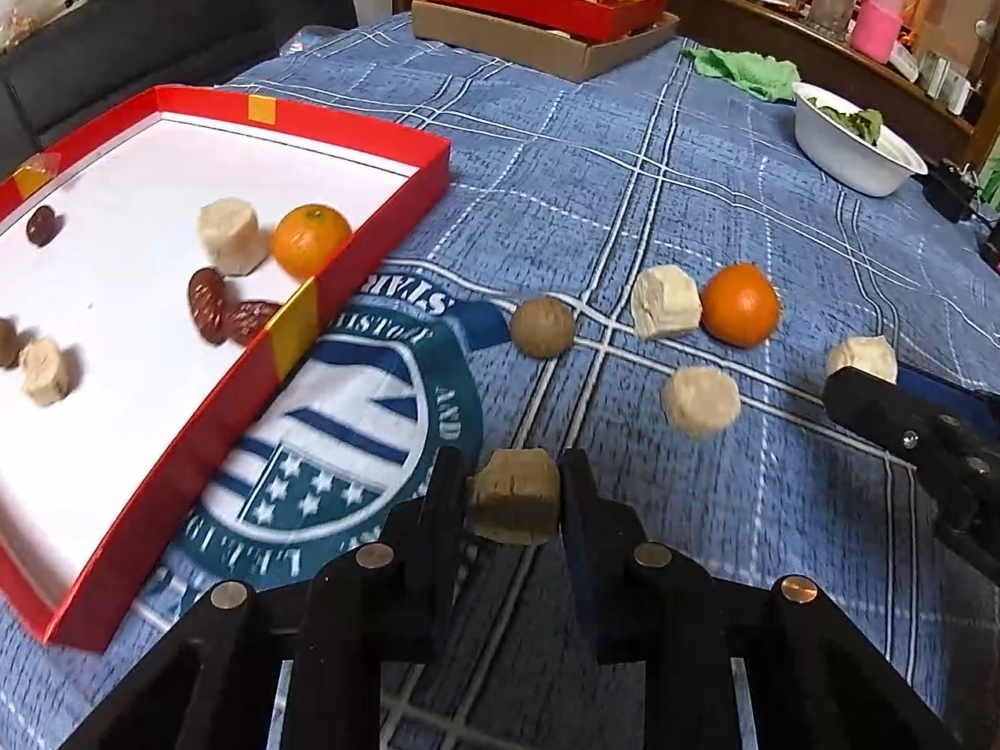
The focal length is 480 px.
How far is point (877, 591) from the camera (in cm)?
11.9
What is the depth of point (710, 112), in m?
0.370
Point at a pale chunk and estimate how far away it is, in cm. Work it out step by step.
Position in the image: (663, 300)
Edge pixels: (657, 266), (671, 337)
Apparent size = √((671 - 657)² + (337 - 266)²) = 72 px
True size ≈ 2.8 cm
Distance = focal length · true size / apparent size = 480 · 2.8 / 72 = 18.7 cm
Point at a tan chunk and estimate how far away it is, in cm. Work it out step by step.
Position in the image: (514, 495)
Edge pixels: (470, 494), (559, 498)
Apparent size = √((559 - 470)² + (498 - 494)²) = 89 px
True size ≈ 2.1 cm
Distance = focal length · true size / apparent size = 480 · 2.1 / 89 = 11.3 cm
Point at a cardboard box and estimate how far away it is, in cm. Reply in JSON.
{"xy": [546, 48], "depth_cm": 36.7}
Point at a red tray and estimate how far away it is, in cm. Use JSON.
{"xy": [373, 248], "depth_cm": 19.0}
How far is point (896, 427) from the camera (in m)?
0.104
